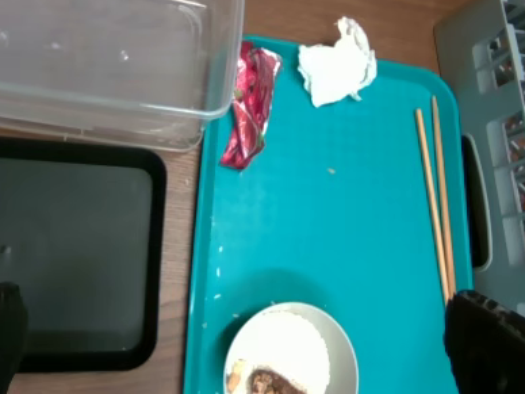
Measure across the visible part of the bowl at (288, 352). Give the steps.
Actual size ≈ 11.0 cm
Edge pixels: (230, 347), (352, 347)
Apparent size = 352 - 230 = 122 px
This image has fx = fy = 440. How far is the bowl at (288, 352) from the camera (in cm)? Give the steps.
Distance from the camera = focal length × actual size / apparent size = 440 × 11.0 / 122 = 39.7 cm
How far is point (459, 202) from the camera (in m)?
0.495
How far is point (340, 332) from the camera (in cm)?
39.7
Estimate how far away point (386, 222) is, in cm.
47.7
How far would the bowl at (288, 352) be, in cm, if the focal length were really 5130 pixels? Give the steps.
Distance from the camera = focal length × actual size / apparent size = 5130 × 11.0 / 122 = 462.5 cm
